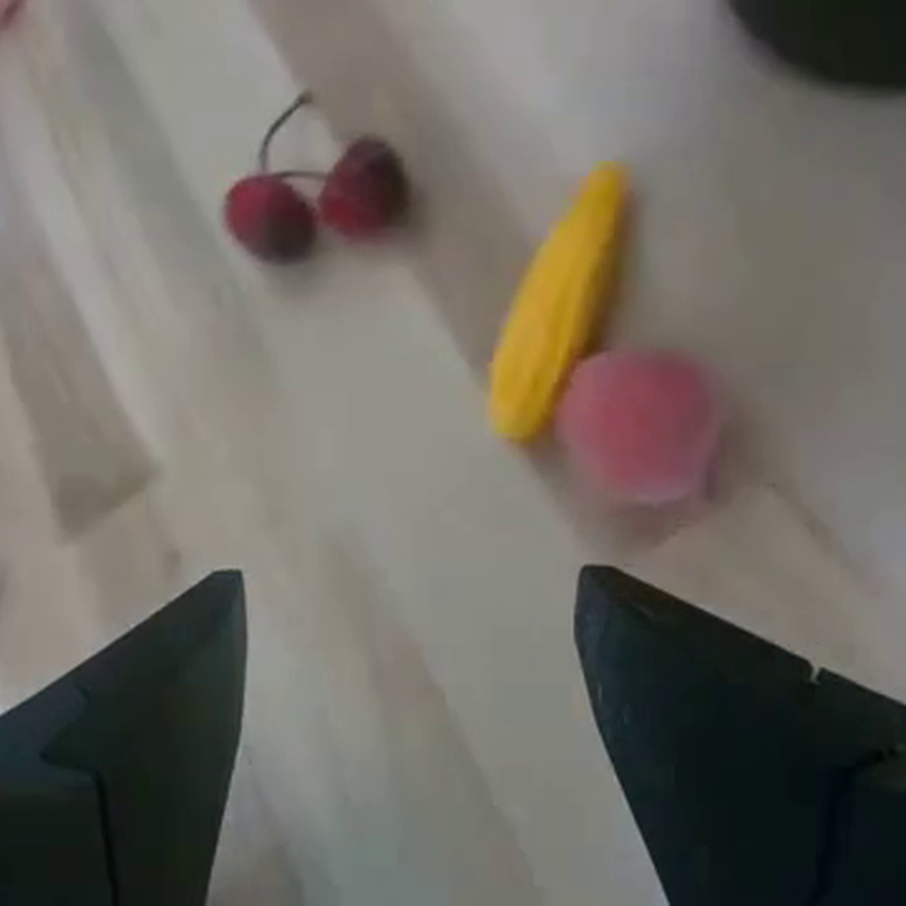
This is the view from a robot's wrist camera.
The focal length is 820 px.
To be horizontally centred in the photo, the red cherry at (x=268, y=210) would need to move right.
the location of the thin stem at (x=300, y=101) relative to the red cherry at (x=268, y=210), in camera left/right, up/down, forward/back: 1 cm right, 4 cm up and 2 cm forward
